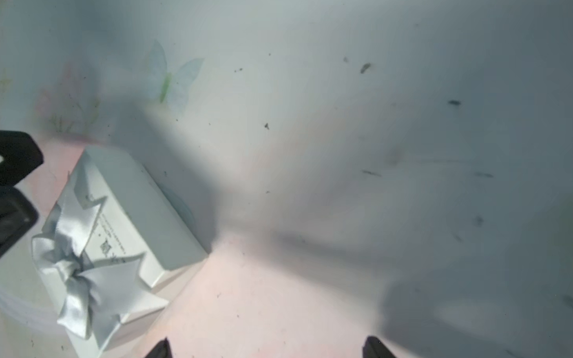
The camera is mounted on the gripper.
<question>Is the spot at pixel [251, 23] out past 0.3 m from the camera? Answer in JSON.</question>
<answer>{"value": false}</answer>
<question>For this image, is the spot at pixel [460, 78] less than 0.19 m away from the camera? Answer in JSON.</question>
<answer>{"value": true}</answer>
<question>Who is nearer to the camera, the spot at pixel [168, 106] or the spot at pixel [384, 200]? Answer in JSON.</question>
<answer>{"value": "spot at pixel [384, 200]"}</answer>
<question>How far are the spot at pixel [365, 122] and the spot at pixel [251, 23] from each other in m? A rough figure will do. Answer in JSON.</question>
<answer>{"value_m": 0.07}</answer>
